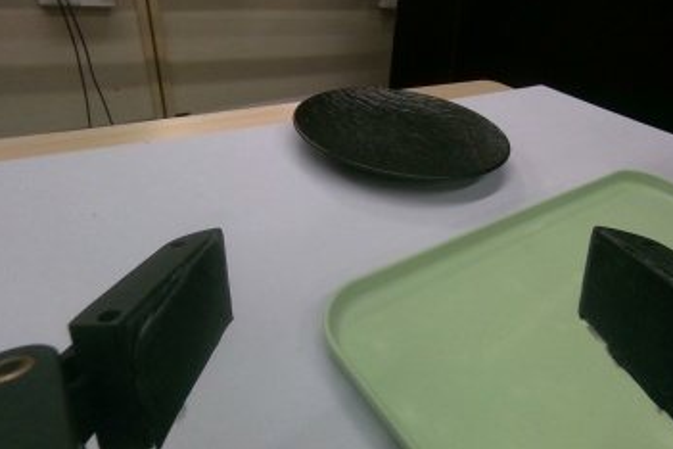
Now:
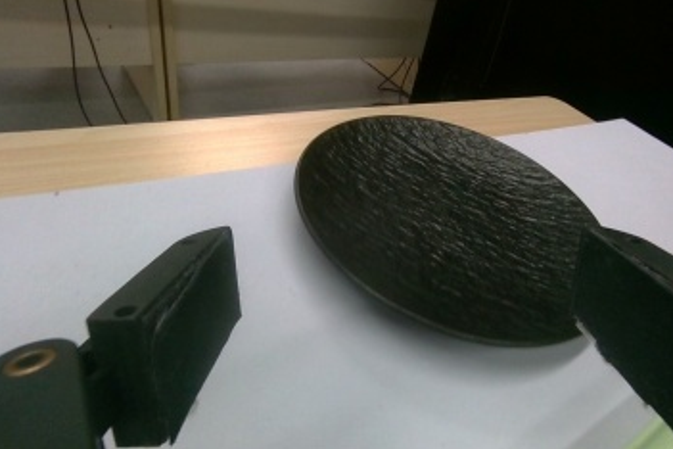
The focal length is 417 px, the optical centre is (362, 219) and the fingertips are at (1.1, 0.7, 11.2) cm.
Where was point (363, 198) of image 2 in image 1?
[339, 132]
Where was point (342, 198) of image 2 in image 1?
[325, 131]
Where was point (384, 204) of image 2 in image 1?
[354, 134]
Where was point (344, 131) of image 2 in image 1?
[321, 97]
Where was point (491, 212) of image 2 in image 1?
[429, 135]
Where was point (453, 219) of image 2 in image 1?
[402, 140]
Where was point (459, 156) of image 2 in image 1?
[405, 108]
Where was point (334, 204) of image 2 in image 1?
[321, 133]
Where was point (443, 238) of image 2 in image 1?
[396, 148]
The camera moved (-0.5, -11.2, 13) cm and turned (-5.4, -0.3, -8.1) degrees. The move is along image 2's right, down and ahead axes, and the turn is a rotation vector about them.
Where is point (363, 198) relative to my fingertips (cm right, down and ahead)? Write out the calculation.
In image 1: (339, 132)
Lens distortion: small
With the camera's turn undone = (339, 132) rotated by (5.4, 0.3, 8.1) degrees = (356, 88)
Parallax in y = 88 − 198 = -110 px
Pixels from centre = 88 − 219 = -131 px
Depth = (focal length × move down − pixels from centre × move ahead) ÷ parallax = (417 × (-11.2) − (-131) × 13) ÷ (-110) = (-4670.4 − (-1703)) ÷ (-110) = -2967.4 ÷ (-110) = 27.0 cm
Right of the camera = (x − centre x) × depth ÷ focal length = (363 − 362) × 27.0 ÷ 417 = 0.1 cm
Down from the camera = (y − centre y) × depth ÷ focal length = (198 − 219) × 27.0 ÷ 417 = -1.4 cm
From the fingertips = (right, down, depth) − fingertips = (0.1, -1.4, 27.0) − (1.1, 0.7, 11.2) = (-1.0, -2.1, 15.8) cm
Is that point where the fingertips would close? no
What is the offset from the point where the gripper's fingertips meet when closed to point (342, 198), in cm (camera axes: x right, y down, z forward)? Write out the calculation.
In image 1: (325, 131)
Lens distortion: small
With the camera's turn undone = (325, 131) rotated by (5.4, 0.3, 8.1) degrees = (342, 85)
Parallax in y = 85 − 198 = -113 px
Pixels from centre = 85 − 219 = -134 px
Depth = (focal length × move down − pixels from centre × move ahead) ÷ parallax = (417 × (-11.2) − (-134) × 13) ÷ (-113) = (-4670.4 − (-1742)) ÷ (-113) = -2928.4 ÷ (-113) = 25.9 cm
Right of the camera = (x − centre x) × depth ÷ focal length = (342 − 362) × 25.9 ÷ 417 = -1.2 cm
Down from the camera = (y − centre y) × depth ÷ focal length = (198 − 219) × 25.9 ÷ 417 = -1.3 cm
From the fingertips = (right, down, depth) − fingertips = (-1.2, -1.3, 25.9) − (1.1, 0.7, 11.2) = (-2.3, -2.0, 14.7) cm
Is that point where the fingertips would close? no
